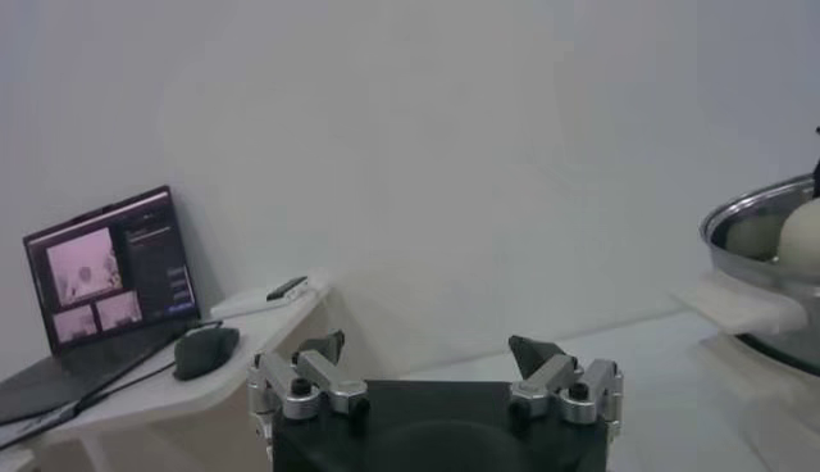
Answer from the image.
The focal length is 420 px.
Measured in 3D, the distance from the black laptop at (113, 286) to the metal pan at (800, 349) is 99.3 centimetres.
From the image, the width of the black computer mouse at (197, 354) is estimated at 7.7 centimetres.
